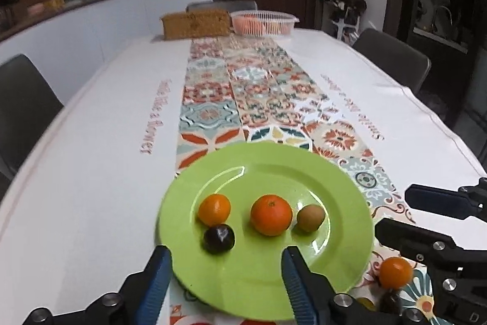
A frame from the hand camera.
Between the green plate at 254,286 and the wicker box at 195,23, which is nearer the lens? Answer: green plate
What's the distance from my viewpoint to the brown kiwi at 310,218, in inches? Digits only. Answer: 9.2
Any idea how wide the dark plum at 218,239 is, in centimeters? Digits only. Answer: 2.9
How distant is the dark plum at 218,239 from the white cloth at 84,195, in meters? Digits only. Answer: 0.197
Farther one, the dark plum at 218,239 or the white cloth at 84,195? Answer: white cloth
